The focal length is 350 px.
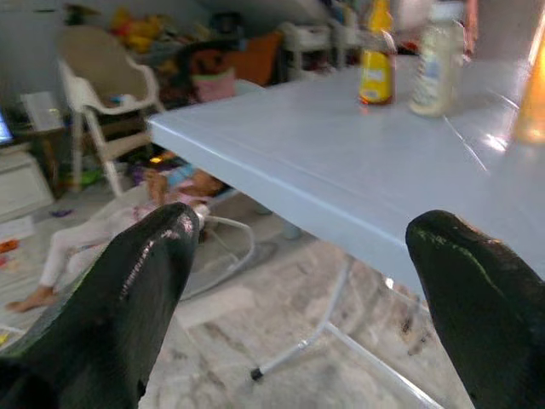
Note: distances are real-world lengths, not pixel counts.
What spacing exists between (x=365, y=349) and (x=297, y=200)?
0.790 m

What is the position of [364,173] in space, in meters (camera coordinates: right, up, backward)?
(0.101, 0.029, -0.372)

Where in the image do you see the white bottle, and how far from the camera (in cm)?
[437, 60], 47.1 cm

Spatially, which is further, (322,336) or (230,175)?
(322,336)

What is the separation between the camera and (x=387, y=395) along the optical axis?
87.6cm

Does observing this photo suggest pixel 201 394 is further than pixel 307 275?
No

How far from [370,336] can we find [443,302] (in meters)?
1.046

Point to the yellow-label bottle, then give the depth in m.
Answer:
[375,65], 0.540 m

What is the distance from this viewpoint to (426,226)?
9.4 centimetres

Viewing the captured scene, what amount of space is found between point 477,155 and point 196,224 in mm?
389

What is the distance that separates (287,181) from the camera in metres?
0.368

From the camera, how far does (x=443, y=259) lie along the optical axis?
0.275 ft

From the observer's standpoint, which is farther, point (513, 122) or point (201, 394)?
point (201, 394)

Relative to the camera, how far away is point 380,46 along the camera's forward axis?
52.7cm

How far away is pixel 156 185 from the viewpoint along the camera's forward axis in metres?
1.220

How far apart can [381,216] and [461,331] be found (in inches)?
8.83

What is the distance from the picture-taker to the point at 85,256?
1.088m

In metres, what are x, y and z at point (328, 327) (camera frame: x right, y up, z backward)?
(0.169, -0.377, -1.018)

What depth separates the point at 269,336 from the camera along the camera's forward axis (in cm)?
105.5
